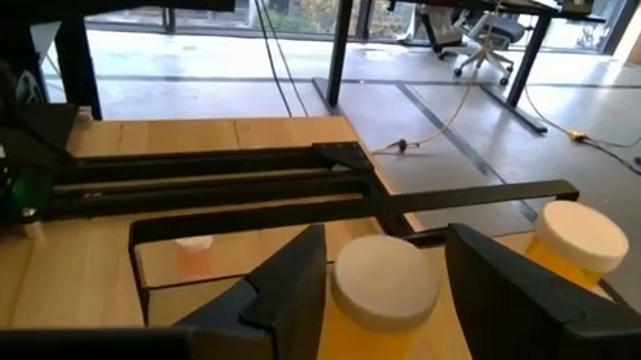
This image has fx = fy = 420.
Tell me the distance from the viewpoint to the spot at x=341, y=95.

I'd estimate 2.74 m.

Range to the spot at x=41, y=4?

Roughly 0.11 m.

need distance the spot at x=175, y=16 to the spot at x=479, y=104

Approximately 2.41 m.

Distance of the spot at x=175, y=16 from the lens?

Approximately 3.29 m.

